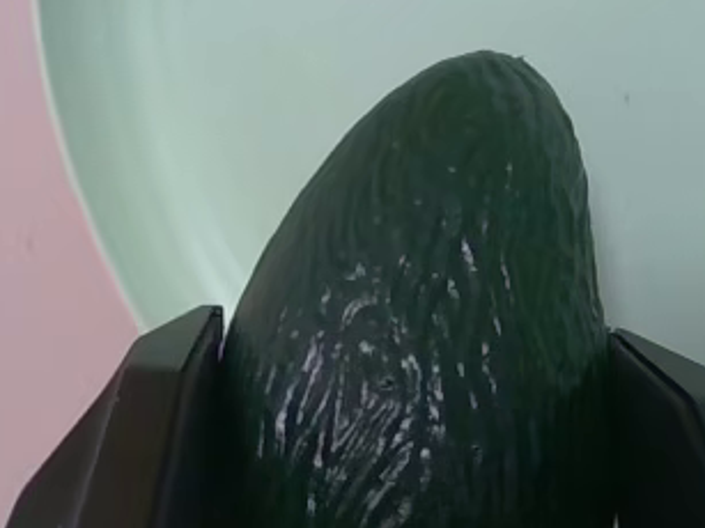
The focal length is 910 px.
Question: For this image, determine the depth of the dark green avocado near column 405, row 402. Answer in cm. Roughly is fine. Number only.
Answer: 9

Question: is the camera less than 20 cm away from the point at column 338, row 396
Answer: Yes

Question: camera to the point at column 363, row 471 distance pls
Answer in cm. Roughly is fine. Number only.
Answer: 9

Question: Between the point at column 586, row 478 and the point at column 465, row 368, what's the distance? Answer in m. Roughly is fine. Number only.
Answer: 0.02

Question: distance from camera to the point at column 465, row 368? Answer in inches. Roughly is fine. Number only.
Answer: 4

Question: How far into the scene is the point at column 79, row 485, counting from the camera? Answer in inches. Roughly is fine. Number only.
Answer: 3

